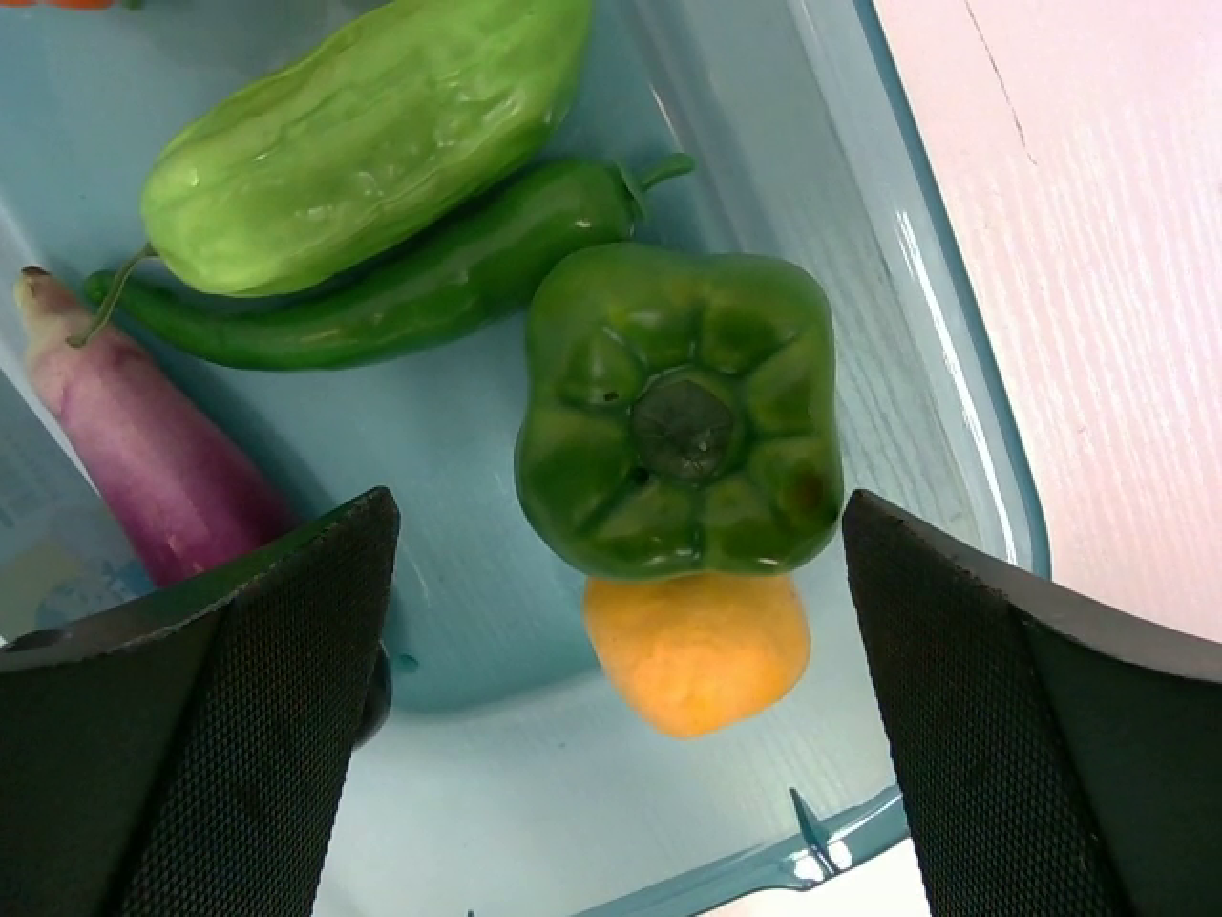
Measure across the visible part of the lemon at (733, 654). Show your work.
Actual size ≈ 5.9 cm
Edge pixels: (600, 661), (810, 650)
Size in the image = sqrt((810 - 600)^2 + (661 - 650)^2) = 210 px
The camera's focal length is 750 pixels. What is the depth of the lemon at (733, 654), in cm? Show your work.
Depth = focal length * actual size / size in the image = 750 * 5.9 / 210 = 21.1 cm
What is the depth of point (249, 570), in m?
0.107
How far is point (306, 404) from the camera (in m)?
0.239
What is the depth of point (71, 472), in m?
0.224
